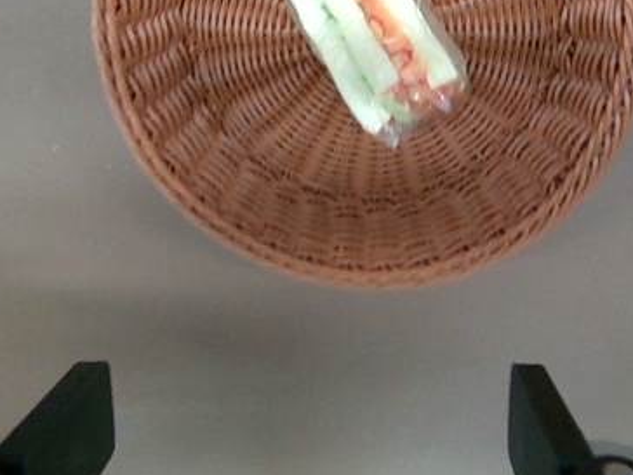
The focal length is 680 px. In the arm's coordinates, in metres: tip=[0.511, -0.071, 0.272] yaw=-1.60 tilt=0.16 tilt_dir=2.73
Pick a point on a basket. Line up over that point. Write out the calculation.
Basket: at (206, 167)
Spot straight below the gripper: (370, 107)
Offset right in the image ≈ -0.095 m
Offset up in the image ≈ -0.029 m
Image right, in the arm's axes = (cos(yaw), sin(yaw)) = (cos(-1.60), sin(-1.60)) = (-0.029, -1.000)
Image up, in the arm's axes = (-sin(yaw), cos(yaw)) = (1.000, -0.029)
Move = offset right · image right + offset up · image up = -0.095 · (-0.029, -1.000) + (-0.029) · (1.000, -0.029) = (-0.026, 0.096) m
New position = tip + move = (0.511, -0.071) + (-0.026, 0.096) = (0.485, 0.025) m
Length of the move = √((-0.026)² + 0.096²) = 0.099 m
Lined up already (within 0.02 m)? 0.099 ≥ 0.02, so no
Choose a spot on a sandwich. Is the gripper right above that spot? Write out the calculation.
Sandwich: at (359, 6)
Spot straight below the gripper: (370, 107)
Offset right in the image ≈ 0.001 m
Offset up in the image ≈ 0.072 m
Image right, in the arm's axes = (cos(yaw), sin(yaw)) = (cos(-1.60), sin(-1.60)) = (-0.029, -1.000)
Image up, in the arm's axes = (-sin(yaw), cos(yaw)) = (1.000, -0.029)
Move = offset right · image right + offset up · image up = 0.001 · (-0.029, -1.000) + 0.072 · (1.000, -0.029) = (0.072, -0.003) m
New position = tip + move = (0.511, -0.071) + (0.072, -0.003) = (0.583, -0.074) m
Length of the move = √(0.072² + (-0.003)²) = 0.072 m
Lined up (within 0.02 m)? 0.072 ≥ 0.02, so no
